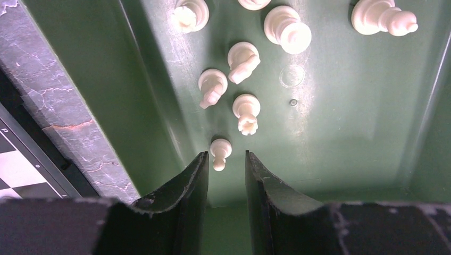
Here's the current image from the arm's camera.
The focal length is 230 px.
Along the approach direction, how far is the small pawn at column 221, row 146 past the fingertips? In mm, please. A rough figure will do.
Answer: 14 mm.
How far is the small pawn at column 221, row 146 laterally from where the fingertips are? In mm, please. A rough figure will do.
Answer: 4 mm left.
